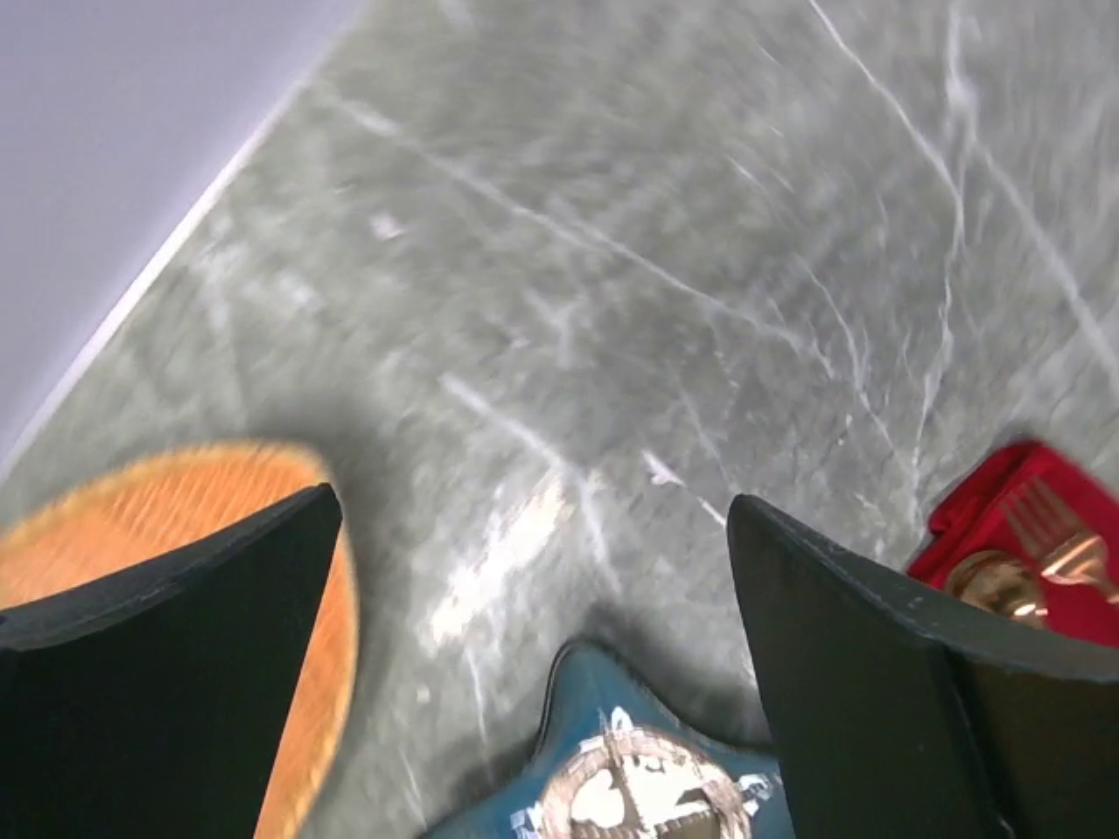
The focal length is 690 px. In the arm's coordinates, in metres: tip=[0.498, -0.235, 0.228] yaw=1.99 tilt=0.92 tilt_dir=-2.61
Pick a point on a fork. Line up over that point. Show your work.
Fork: pixel (1070, 551)
Going straight down, the gripper lands at: (604, 469)
Offset right in the image ≈ 0.215 m
Offset up in the image ≈ -0.033 m
Image right, in the arm's axes = (cos(yaw), sin(yaw)) = (cos(1.99), sin(1.99)) = (-0.407, 0.913)
Image up, in the arm's axes = (-sin(yaw), cos(yaw)) = (-0.913, -0.407)
Move = offset right · image right + offset up · image up = 0.215 · (-0.407, 0.913) + (-0.033) · (-0.913, -0.407) = (-0.057, 0.210) m
Goal = tip + move = (0.498, -0.235) + (-0.057, 0.210) = (0.441, -0.025) m
Distance to move = √((-0.057)² + 0.210²) = 0.218 m
Already lined up (within 0.02 m)? 0.218 ≥ 0.02, so no
